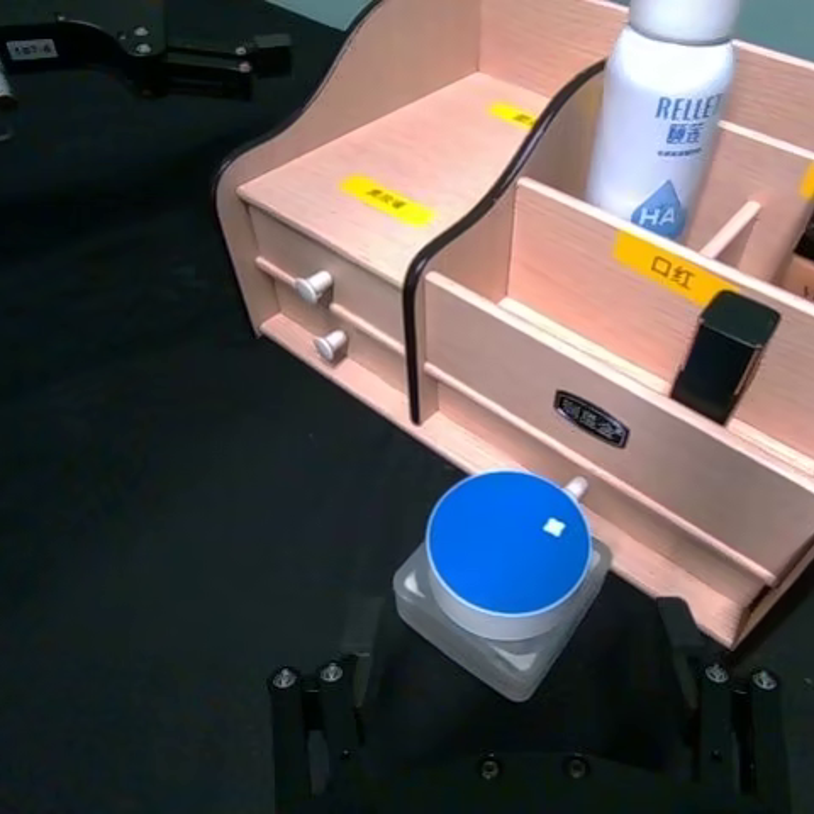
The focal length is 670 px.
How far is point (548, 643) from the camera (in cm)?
21.6
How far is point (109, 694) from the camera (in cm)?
23.2
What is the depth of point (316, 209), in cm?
28.6
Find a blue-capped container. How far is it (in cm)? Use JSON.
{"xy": [509, 568], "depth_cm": 20.9}
